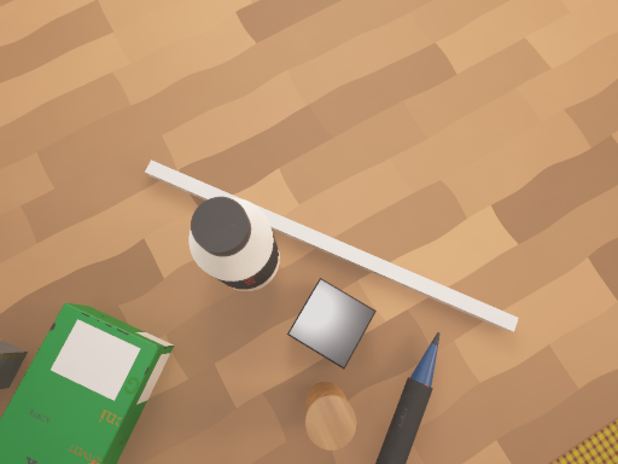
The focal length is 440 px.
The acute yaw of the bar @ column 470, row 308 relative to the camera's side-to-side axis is 24°.
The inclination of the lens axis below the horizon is 77°.
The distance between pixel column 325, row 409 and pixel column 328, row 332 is 5.2 cm.
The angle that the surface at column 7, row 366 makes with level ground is 90°.
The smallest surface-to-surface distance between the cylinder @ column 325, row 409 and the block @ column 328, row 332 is 1.3 cm.
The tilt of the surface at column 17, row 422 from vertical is 90°.
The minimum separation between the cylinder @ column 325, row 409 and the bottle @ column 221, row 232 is 7.9 cm.
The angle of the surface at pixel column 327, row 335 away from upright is 90°.
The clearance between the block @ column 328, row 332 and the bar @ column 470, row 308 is 2.4 cm.
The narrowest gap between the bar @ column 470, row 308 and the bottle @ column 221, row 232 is 0.4 cm.
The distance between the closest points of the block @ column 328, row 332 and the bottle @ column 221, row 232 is 3.2 cm.
